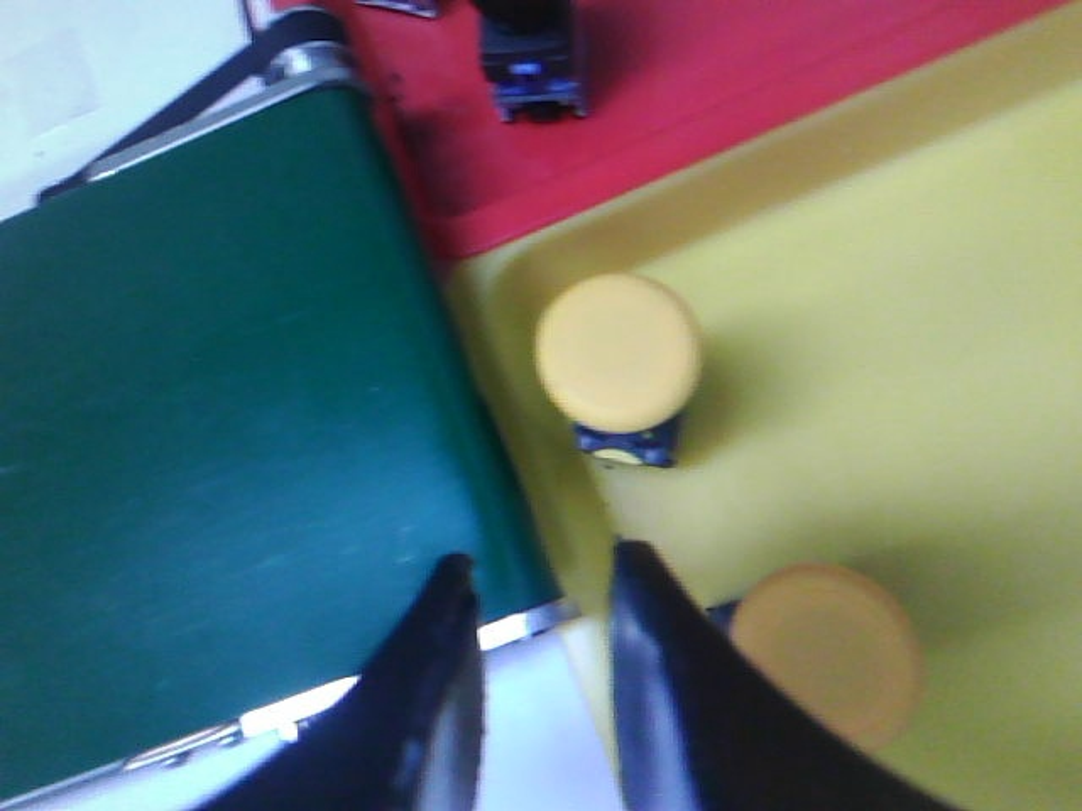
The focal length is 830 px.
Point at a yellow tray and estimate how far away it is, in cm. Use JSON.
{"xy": [873, 261], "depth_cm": 26.6}
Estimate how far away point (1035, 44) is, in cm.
25.0
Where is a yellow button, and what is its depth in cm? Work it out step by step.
Pixel: (617, 359)
Edge pixels: (536, 353), (699, 353)
Span in the image = 699 - 536 = 163 px
Real span: about 3.8 cm
Depth = focal length * real span / span in the image = 830 * 3.8 / 163 = 19.3 cm
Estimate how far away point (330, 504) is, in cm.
20.2
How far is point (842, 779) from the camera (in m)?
0.064
